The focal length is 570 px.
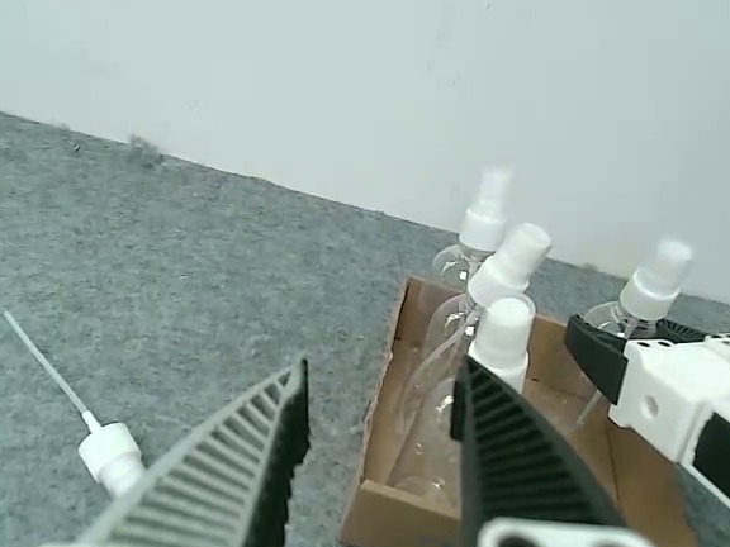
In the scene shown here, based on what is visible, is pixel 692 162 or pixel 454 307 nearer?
pixel 454 307

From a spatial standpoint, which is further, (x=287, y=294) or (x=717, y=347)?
(x=287, y=294)

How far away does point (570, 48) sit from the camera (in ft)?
1.36

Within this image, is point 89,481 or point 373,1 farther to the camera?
point 373,1

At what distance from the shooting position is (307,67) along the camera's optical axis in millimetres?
445

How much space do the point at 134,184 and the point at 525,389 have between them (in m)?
0.33

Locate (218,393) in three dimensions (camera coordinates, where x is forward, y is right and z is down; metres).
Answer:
(0.319, -0.082, 0.067)

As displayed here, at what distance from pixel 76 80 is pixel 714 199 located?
0.53 meters

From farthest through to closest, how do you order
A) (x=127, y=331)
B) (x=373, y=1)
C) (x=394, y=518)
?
(x=373, y=1), (x=127, y=331), (x=394, y=518)

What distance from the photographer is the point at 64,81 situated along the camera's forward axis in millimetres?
473

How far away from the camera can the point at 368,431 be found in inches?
11.07

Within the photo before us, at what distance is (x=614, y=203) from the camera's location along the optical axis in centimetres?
48.4

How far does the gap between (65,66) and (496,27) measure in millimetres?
339

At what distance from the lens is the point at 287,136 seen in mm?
481

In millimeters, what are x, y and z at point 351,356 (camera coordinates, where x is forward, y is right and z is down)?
(365, -9, 53)

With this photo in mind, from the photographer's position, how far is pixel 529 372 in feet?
1.24

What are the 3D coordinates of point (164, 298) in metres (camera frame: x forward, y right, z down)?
(0.367, -0.128, 0.016)

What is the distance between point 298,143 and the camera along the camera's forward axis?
484 millimetres

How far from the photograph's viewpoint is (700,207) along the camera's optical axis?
18.82 inches

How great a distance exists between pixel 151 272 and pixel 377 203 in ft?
0.68

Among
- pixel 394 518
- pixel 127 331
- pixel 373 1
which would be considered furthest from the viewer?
pixel 373 1

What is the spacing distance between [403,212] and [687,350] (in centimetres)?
29.9

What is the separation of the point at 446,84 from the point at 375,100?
0.06 meters
